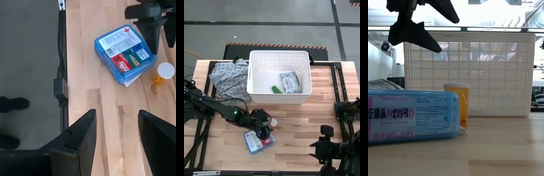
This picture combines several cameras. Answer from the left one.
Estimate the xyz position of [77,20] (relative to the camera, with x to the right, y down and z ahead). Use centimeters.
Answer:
(-3.7, -23.7, 56.1)

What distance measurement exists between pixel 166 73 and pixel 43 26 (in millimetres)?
1508

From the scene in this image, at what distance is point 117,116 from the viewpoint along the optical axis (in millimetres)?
432

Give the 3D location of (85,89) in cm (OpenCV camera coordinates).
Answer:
(-0.5, 0.4, 46.7)

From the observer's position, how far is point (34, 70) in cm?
145.3

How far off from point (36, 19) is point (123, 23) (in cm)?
137.3

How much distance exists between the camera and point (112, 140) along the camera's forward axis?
1.347 ft

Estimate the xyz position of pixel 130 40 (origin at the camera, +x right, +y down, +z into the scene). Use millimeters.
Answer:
(129, -143, 464)

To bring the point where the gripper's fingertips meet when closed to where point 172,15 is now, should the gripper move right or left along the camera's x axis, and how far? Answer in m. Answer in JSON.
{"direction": "right", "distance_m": 0.162}

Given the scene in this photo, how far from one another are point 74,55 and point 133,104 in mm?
238

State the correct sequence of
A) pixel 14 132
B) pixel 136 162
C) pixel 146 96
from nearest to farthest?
pixel 136 162 → pixel 146 96 → pixel 14 132

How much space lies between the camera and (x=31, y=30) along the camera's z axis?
1.618 m

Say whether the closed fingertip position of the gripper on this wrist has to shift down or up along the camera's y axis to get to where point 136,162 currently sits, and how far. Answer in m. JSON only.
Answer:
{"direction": "down", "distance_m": 0.169}

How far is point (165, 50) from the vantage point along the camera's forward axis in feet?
1.610

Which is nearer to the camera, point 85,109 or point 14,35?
point 85,109

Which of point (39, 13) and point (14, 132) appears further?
point (39, 13)

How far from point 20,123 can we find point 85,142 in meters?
1.354

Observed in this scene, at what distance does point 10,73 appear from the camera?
1.461 metres

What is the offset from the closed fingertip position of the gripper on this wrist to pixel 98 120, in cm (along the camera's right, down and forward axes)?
(0.6, 7.0, 32.5)

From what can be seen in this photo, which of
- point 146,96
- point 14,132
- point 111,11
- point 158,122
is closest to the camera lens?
point 158,122

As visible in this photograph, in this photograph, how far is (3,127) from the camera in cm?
129.7

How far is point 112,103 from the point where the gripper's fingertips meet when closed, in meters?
0.341

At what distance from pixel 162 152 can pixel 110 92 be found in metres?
0.391

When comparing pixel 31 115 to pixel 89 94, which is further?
pixel 31 115

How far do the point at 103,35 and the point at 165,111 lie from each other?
0.935 feet

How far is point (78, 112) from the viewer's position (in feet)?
1.459

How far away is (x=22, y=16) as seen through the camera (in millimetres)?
1694
